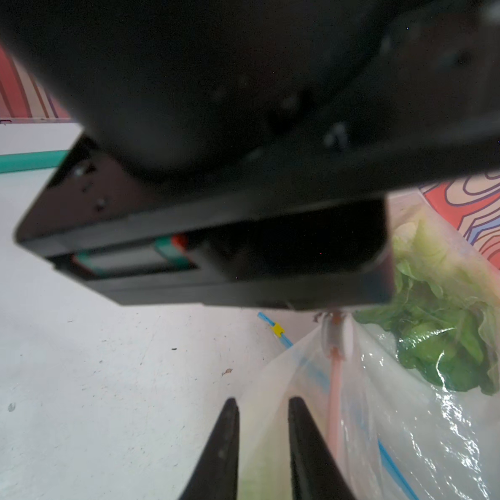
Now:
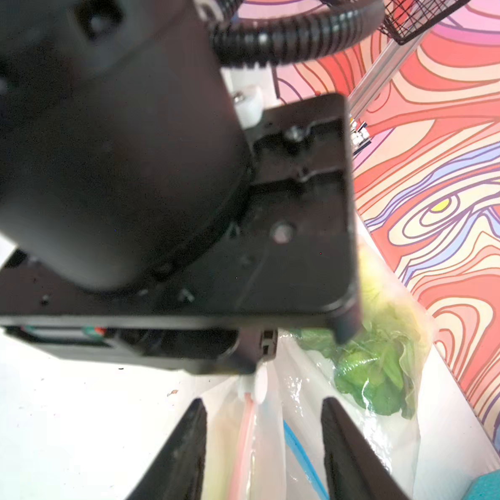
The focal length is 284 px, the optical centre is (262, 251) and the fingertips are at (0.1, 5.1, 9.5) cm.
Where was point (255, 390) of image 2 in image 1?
[343, 344]
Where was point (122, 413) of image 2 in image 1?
[178, 394]
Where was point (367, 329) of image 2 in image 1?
[437, 296]
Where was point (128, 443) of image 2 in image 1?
[187, 423]
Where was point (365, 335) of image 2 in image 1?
[433, 303]
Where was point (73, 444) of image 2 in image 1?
[135, 425]
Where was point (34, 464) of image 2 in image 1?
[101, 444]
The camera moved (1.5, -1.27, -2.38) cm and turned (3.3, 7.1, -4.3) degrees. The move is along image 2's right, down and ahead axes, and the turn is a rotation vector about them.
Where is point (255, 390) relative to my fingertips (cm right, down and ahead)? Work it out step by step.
In image 1: (343, 344)
Lens distortion: small
With the camera's turn undone = (343, 344) rotated by (-3.3, -7.1, 4.3) degrees = (300, 364)
Disparity in x = 300 - 255 = 45 px
Pixels from centre = 300 - 262 = 38 px
Depth = (focal length * move right - pixels from centre * move ahead) / disparity = (284 * 1.5 - 38 * (-2.38)) / 45 = (426 - (-90.44)) / 45 = 516.44 / 45 = 11.5 cm
Right of the camera: about -0.3 cm
Down from the camera: about 5.2 cm
Offset = (right, down, depth) - fingertips = (-0.3, 5.2, 11.5) - (0.1, 5.1, 9.5) = (-0.4, 0.1, 2.0) cm
Between the fingers? no
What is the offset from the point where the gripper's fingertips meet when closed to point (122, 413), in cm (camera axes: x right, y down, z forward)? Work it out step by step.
In image 1: (178, 394)
Lens distortion: small
With the camera's turn undone = (178, 394) rotated by (-3.3, -7.1, 4.3) degrees = (122, 414)
Disparity in y = 414 - 413 = 1 px, too small to triangulate
Depth: about 25.5 cm
Right of the camera: about -12.6 cm
Down from the camera: about 13.6 cm
Offset = (right, down, depth) - fingertips = (-12.6, 13.6, 25.5) - (0.1, 5.1, 9.5) = (-12.7, 8.5, 16.0) cm
Between the fingers? no
